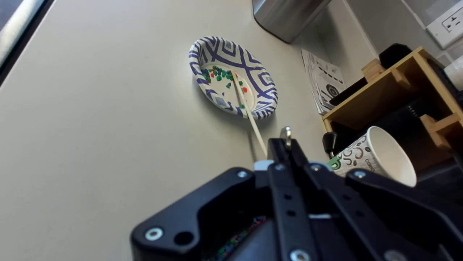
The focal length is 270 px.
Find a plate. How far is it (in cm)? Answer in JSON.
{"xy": [262, 74], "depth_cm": 42.9}
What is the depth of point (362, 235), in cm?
7.6
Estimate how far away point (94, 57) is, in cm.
30.4
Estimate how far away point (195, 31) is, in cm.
44.5
